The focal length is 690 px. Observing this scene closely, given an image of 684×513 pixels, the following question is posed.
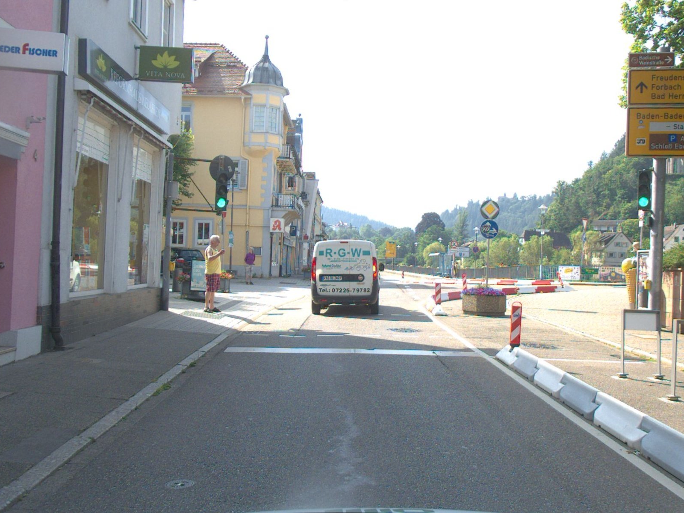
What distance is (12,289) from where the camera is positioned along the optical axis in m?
8.49

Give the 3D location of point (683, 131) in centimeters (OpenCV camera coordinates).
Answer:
(763, -266, 1541)

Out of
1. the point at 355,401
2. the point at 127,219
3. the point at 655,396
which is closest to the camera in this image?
the point at 355,401

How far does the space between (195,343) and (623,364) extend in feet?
21.8

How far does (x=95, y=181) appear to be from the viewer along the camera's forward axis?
12.3 metres

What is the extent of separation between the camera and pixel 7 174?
8460 mm

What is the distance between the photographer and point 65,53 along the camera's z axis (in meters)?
7.59

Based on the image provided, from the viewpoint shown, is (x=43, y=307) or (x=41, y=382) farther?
(x=43, y=307)

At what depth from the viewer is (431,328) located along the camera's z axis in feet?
47.2

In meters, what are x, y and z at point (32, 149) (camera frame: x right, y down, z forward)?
(-3.99, -1.31, 8.89)

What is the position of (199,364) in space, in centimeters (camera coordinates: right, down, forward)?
(-194, 140, 939)

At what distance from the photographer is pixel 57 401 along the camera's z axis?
6.66 metres

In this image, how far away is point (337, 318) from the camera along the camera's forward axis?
54.1 ft

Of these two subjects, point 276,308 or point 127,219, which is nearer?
point 127,219

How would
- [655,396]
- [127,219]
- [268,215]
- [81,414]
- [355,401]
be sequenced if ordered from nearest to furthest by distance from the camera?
[81,414], [355,401], [655,396], [127,219], [268,215]

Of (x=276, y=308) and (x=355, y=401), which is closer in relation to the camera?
(x=355, y=401)

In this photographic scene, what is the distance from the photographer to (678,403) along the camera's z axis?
7.43 m

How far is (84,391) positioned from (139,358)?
222 centimetres

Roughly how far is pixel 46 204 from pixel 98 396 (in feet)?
11.5

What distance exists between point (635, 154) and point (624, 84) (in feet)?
5.20

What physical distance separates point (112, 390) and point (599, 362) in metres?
6.82

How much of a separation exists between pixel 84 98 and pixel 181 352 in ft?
12.8

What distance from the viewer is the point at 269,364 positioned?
9335 millimetres
